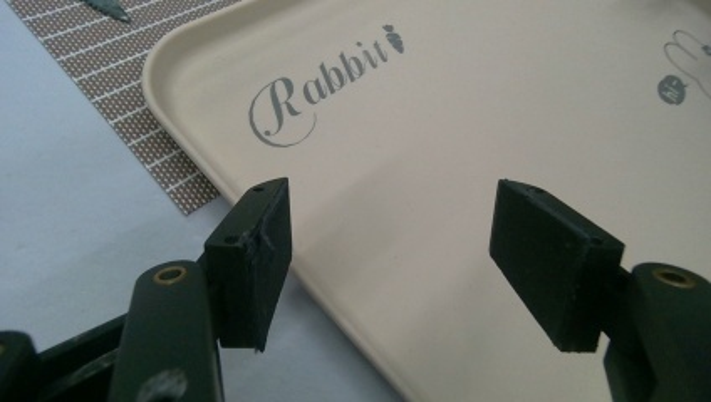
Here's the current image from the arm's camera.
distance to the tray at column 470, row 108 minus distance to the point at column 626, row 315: 12 centimeters.
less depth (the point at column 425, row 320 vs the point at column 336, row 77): The point at column 425, row 320.
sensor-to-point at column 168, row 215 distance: 14 centimeters.
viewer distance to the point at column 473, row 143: 18 centimeters.
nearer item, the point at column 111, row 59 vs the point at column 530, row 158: The point at column 111, row 59.
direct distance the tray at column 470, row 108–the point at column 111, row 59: 17 centimeters.
